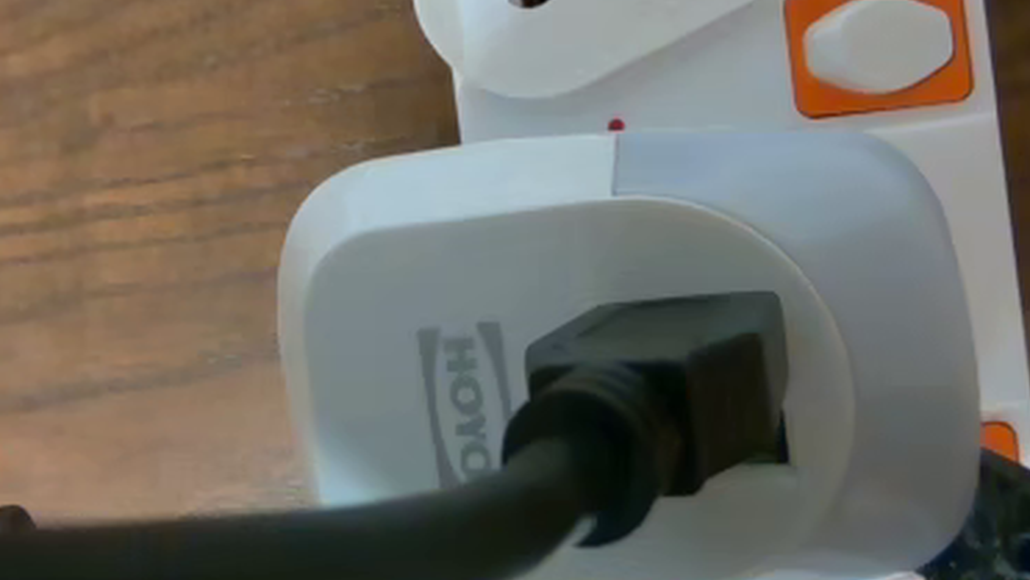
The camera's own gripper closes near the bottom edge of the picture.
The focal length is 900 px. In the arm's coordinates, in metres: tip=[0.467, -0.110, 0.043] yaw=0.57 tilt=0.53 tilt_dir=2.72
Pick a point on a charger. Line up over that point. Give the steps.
Charger: at (270, 564)
Where the gripper would land: (554, 448)
Gap right in the picture ≈ 0.013 m (measured in the arm's xy plane; from this camera angle, the point appears left of the landing spot)
Gap up in the picture ≈ 0.022 m (measured in the arm's xy plane; from this camera angle, the point appears below the landing spot)
Picture right, in the arm's axes = (cos(yaw), sin(yaw)) = (cos(0.57), sin(0.57)) = (0.842, 0.540)
Picture up, in the arm's axes = (-sin(yaw), cos(yaw)) = (-0.540, 0.842)
Move = gap right · picture right + gap up · picture up = 0.013 · (0.842, 0.540) + 0.022 · (-0.540, 0.842) = (-0.001, 0.026) m
Goal = tip + move = (0.467, -0.110) + (-0.001, 0.026) = (0.466, -0.084) m
Distance to move = √((-0.001)² + 0.026²) = 0.026 m
Lined up before the move (within 0.02 m)? 0.026 ≥ 0.02, so no
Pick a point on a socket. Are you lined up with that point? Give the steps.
Socket: at (986, 262)
Where the gripper would land: (554, 448)
Gap right in the picture ≈ 0.057 m
Gap up in the picture ≈ 0.031 m
Picture right, in the arm's axes = (cos(yaw), sin(yaw)) = (cos(0.57), sin(0.57)) = (0.842, 0.540)
Picture up, in the arm's axes = (-sin(yaw), cos(yaw)) = (-0.540, 0.842)
Move = gap right · picture right + gap up · picture up = 0.057 · (0.842, 0.540) + 0.031 · (-0.540, 0.842) = (0.031, 0.057) m
Goal = tip + move = (0.467, -0.110) + (0.031, 0.057) = (0.498, -0.053) m
Distance to move = √(0.031² + 0.057²) = 0.065 m
Lined up (within 0.02 m)? 0.065 ≥ 0.02, so no
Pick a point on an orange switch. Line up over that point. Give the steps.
Orange switch: at (881, 48)
Where the gripper would land: (554, 448)
Gap right in the picture ≈ 0.044 m
Gap up in the picture ≈ 0.056 m
Picture right, in the arm's axes = (cos(yaw), sin(yaw)) = (cos(0.57), sin(0.57)) = (0.842, 0.540)
Picture up, in the arm's axes = (-sin(yaw), cos(yaw)) = (-0.540, 0.842)
Move = gap right · picture right + gap up · picture up = 0.044 · (0.842, 0.540) + 0.056 · (-0.540, 0.842) = (0.007, 0.071) m
Goal = tip + move = (0.467, -0.110) + (0.007, 0.071) = (0.474, -0.039) m
Distance to move = √(0.007² + 0.071²) = 0.071 m
Lined up before the move (within 0.02 m)? 0.071 ≥ 0.02, so no
